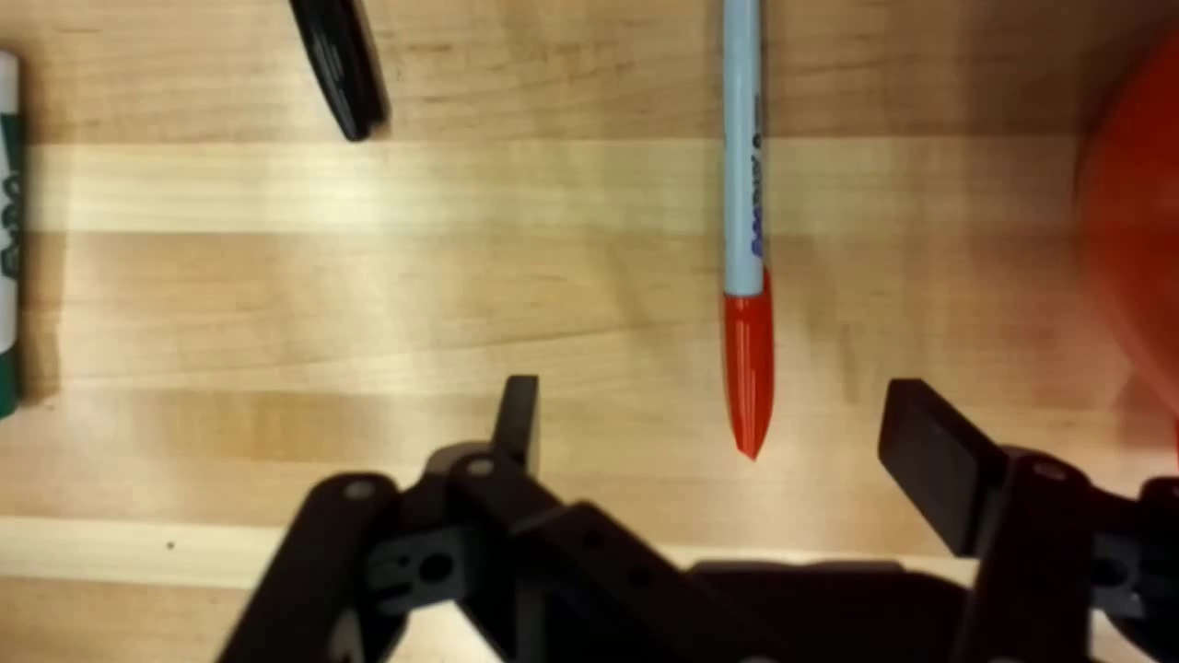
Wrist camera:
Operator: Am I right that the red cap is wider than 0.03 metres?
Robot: no
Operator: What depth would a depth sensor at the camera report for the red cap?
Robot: The camera is 0.191 metres from the red cap.
